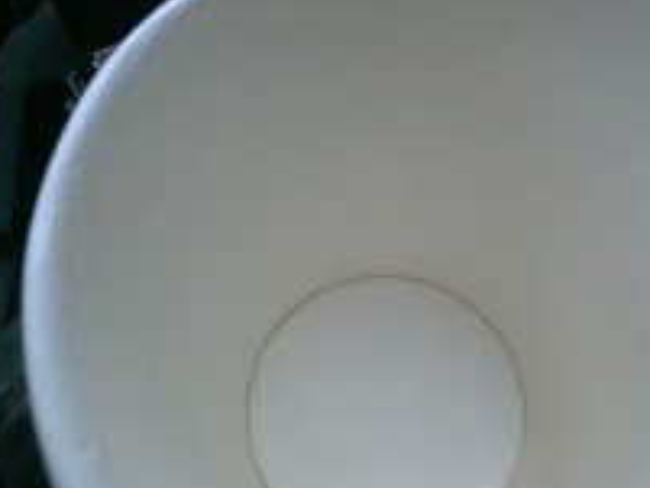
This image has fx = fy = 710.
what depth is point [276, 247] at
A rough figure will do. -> Point [276, 247] sits about 4 in away.
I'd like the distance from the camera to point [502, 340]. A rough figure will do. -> I'd say 5 in.
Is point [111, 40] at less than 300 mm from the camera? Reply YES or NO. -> YES.
